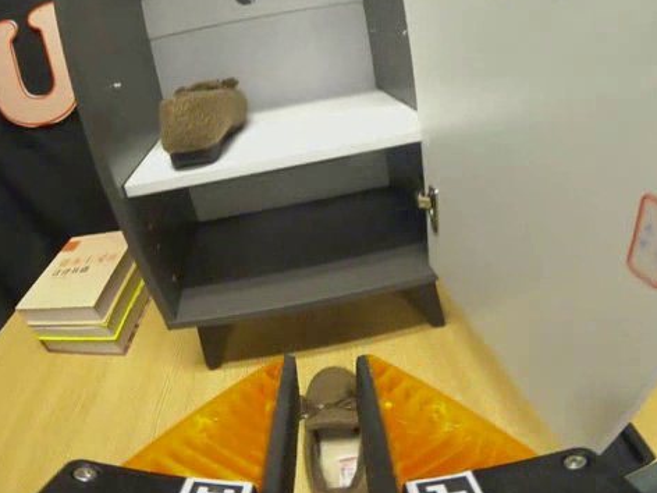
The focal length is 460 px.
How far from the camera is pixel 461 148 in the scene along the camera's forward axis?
1.268 feet

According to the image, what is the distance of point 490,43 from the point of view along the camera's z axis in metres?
0.278

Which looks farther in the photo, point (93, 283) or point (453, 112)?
point (93, 283)

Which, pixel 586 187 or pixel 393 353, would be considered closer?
pixel 586 187

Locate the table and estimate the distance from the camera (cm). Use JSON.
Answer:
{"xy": [42, 412], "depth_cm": 53.4}

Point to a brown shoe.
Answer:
(334, 453)

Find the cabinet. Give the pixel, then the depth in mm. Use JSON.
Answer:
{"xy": [265, 266], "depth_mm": 627}

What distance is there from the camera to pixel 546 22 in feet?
0.692

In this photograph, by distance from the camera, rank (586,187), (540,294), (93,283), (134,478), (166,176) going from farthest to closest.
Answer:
(93,283) > (166,176) > (540,294) > (586,187) > (134,478)

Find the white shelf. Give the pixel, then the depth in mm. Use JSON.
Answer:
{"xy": [306, 142], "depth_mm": 491}

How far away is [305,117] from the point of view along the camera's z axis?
23.56 inches

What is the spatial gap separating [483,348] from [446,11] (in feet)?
1.520

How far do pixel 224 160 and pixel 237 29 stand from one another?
12.32 inches

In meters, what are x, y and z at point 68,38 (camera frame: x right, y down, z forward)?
(-0.249, -0.215, 0.338)

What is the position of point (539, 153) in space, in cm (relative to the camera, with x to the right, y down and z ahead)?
(13.9, -6.5, 27.1)

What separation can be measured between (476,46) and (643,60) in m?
0.166

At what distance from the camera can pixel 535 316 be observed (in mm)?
334

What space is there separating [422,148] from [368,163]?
32.2 centimetres

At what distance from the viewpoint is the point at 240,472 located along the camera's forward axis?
3.28 inches

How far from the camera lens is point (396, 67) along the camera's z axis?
0.583 meters

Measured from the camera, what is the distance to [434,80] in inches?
15.43
